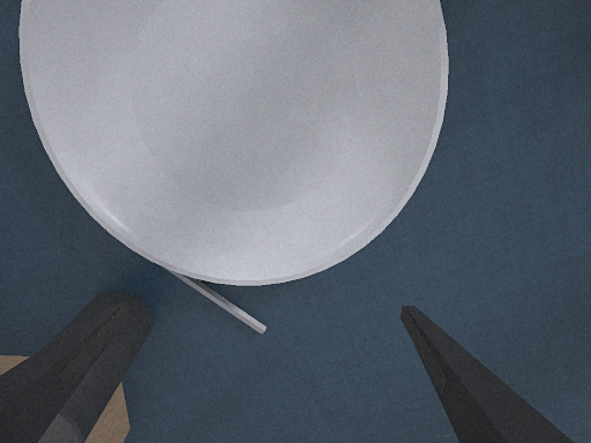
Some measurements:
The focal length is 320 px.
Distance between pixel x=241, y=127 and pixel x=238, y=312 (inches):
4 in
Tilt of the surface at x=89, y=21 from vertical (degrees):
65°
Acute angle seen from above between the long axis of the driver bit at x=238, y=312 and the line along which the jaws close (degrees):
41°
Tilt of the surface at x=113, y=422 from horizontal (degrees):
90°
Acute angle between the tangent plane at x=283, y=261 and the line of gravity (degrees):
54°
